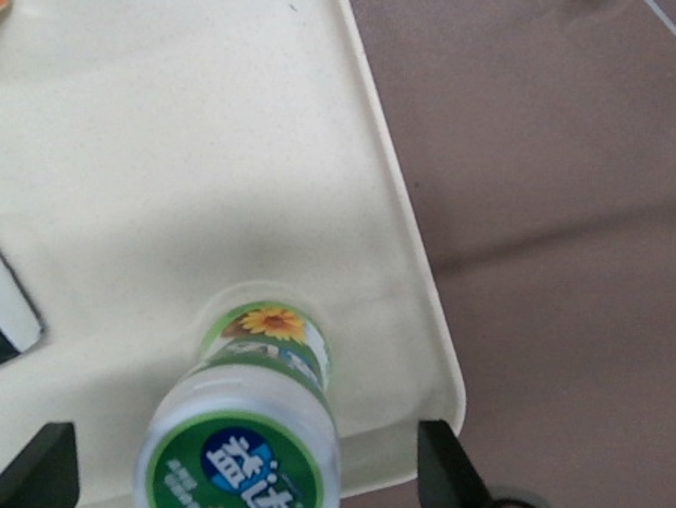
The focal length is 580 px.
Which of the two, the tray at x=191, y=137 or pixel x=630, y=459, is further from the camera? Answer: pixel x=630, y=459
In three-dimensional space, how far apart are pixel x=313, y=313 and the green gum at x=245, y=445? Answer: 0.08 meters
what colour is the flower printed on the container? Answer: yellow-orange
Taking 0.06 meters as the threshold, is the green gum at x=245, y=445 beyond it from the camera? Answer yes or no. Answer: yes
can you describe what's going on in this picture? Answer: a gripper's dark fingers reach in from the bottom edge, on either side of a small container with a printed label. the container is on a pale, shallow tray with a rounded corner, and the tray rests on a brownish surface. bits of other objects poke in at the left edge.
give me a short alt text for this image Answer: a labelled plastic container on a tray between two gripper fingers, seen from above.
